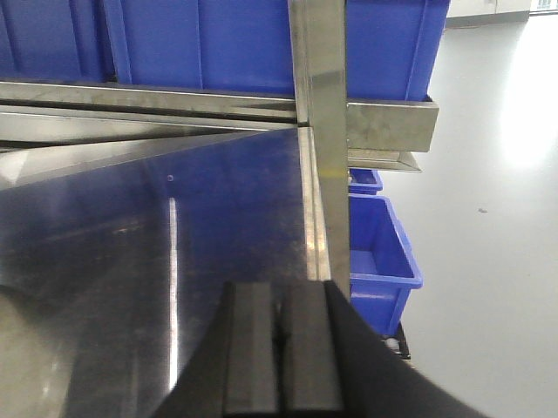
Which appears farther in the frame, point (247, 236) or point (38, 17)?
point (38, 17)

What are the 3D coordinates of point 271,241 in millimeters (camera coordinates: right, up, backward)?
(-7, -37, -341)

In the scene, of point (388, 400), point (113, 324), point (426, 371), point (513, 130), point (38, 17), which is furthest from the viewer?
point (513, 130)

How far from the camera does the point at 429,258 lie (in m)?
1.45

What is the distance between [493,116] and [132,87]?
229.0cm

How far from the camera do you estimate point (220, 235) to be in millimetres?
347

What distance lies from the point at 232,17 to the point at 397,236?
76.2cm

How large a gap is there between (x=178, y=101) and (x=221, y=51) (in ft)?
0.29

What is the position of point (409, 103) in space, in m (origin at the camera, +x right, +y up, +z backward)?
(0.176, 0.125, -0.592)

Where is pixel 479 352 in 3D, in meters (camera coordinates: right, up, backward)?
(0.510, -0.404, -1.119)

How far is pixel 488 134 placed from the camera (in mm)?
2209

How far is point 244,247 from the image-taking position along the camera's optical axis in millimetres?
335

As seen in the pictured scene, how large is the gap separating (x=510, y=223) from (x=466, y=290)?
0.41 metres

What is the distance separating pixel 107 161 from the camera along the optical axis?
52.4 cm

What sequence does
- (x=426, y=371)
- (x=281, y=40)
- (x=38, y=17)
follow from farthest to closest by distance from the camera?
(x=426, y=371)
(x=38, y=17)
(x=281, y=40)

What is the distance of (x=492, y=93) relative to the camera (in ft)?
8.89

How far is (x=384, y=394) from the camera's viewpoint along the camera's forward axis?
0.07m

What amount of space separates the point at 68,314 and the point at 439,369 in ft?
3.42

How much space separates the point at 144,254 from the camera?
0.33 metres

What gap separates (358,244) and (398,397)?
4.204 feet

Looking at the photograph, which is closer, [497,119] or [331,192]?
[331,192]

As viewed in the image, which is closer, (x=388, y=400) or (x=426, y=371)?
(x=388, y=400)

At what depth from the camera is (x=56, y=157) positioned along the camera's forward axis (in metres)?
0.55
